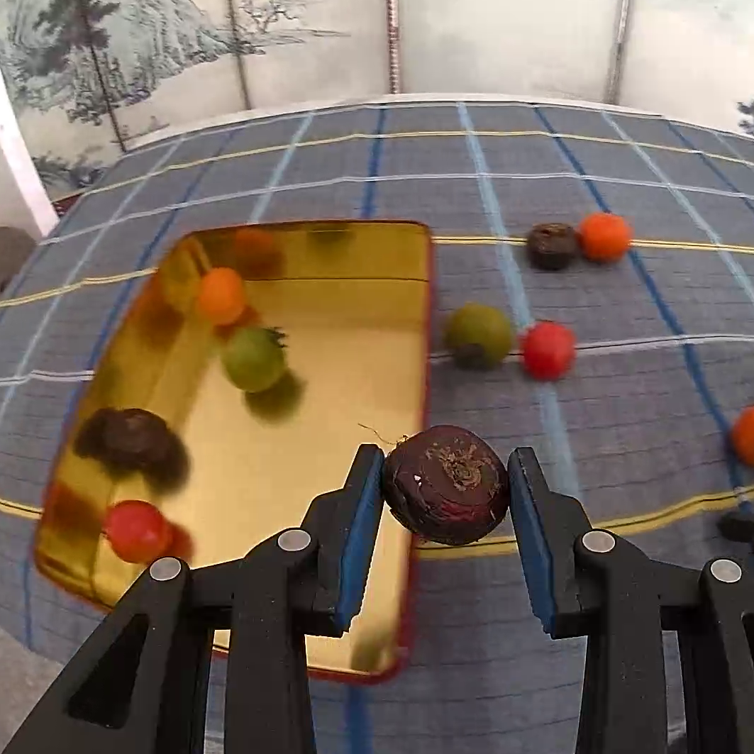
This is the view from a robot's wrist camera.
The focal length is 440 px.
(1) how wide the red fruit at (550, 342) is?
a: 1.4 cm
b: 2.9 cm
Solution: b
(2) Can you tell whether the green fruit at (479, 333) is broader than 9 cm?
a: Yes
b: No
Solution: b
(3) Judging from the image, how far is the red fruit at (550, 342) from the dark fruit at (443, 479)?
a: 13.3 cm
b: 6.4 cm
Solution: a
